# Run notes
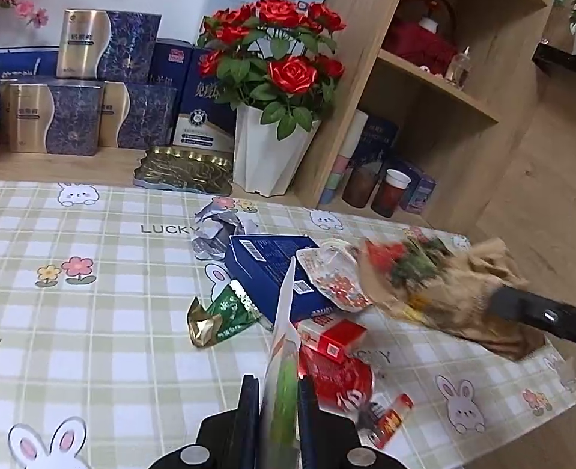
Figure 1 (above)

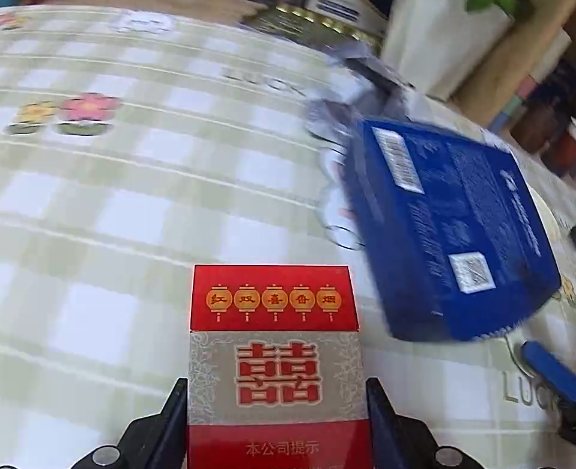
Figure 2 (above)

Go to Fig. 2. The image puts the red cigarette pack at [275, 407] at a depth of nine centimetres.
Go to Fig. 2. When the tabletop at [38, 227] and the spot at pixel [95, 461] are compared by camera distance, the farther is the tabletop at [38, 227].
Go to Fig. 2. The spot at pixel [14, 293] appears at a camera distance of thirteen centimetres.
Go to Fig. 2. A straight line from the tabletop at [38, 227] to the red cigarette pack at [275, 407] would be fifteen centimetres long.
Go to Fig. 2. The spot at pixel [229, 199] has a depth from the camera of twenty-one centimetres.
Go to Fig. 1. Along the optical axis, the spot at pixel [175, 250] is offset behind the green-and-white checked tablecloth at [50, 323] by eighteen centimetres.
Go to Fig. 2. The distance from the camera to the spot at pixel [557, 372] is eighteen centimetres.
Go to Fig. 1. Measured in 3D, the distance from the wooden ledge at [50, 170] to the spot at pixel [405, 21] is ninety-two centimetres.
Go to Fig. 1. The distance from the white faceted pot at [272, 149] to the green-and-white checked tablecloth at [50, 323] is fifty-three centimetres.
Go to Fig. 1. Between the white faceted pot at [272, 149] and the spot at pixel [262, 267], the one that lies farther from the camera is the white faceted pot at [272, 149].
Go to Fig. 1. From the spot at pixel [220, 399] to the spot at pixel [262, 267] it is sixteen centimetres.
